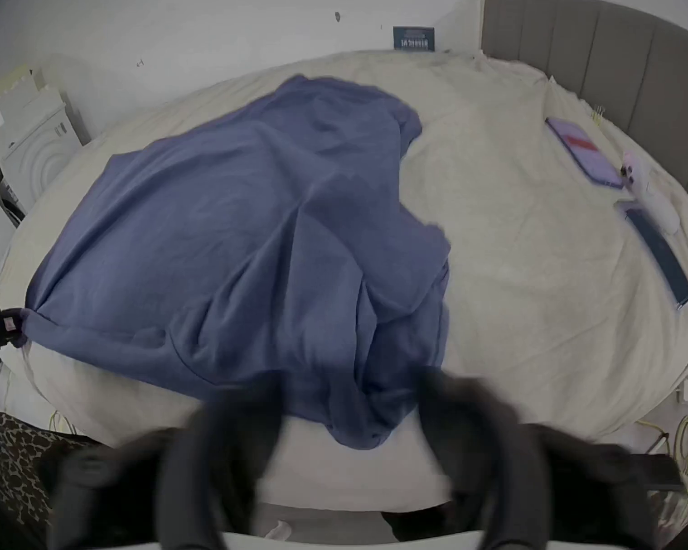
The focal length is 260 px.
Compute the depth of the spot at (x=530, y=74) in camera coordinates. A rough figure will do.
~40 centimeters
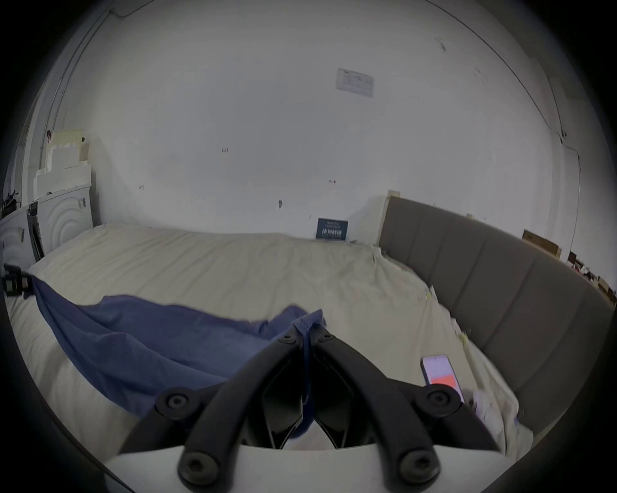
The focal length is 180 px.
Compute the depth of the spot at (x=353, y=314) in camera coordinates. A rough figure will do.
~44 centimeters
